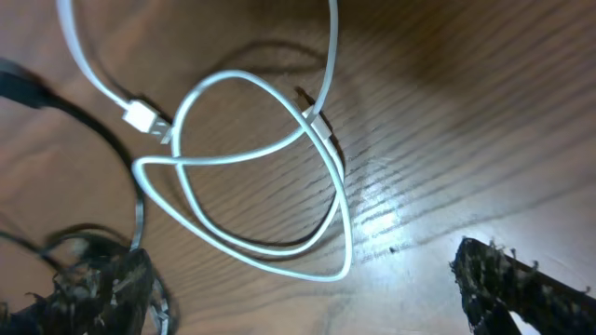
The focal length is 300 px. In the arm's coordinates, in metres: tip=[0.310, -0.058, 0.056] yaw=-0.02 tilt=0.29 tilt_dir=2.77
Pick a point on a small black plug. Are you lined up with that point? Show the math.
Small black plug: at (23, 88)
Where the gripper would land: (330, 193)
Gap right in the image ≈ -0.191 m
Gap up in the image ≈ 0.048 m
Image right, in the arm's axes = (cos(yaw), sin(yaw)) = (cos(-0.02), sin(-0.02)) = (1.000, -0.020)
Image up, in the arm's axes = (-sin(yaw), cos(yaw)) = (0.020, 1.000)
Move = gap right · image right + gap up · image up = -0.191 · (1.000, -0.020) + 0.048 · (0.020, 1.000) = (-0.190, 0.052) m
Goal = tip + move = (0.310, -0.058) + (-0.190, 0.052) = (0.120, -0.006) m
Length of the move = √((-0.190)² + 0.052²) = 0.197 m
Lined up (within 0.02 m)? 0.197 ≥ 0.02, so no
